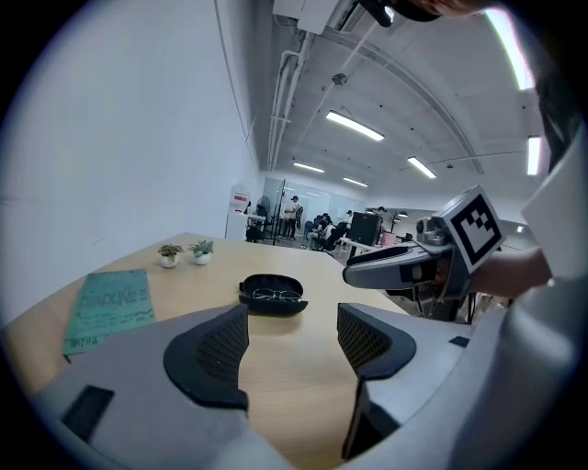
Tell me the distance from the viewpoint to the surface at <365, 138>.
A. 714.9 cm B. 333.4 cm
B
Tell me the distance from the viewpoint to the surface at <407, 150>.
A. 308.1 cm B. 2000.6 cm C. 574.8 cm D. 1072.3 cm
A
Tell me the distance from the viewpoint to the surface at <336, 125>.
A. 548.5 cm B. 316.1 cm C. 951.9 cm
B
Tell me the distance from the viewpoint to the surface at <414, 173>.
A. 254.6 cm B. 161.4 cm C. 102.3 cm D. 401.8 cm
D
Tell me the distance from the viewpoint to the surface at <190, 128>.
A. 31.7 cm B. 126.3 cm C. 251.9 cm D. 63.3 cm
D
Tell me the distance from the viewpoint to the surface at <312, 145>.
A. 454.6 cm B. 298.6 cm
A
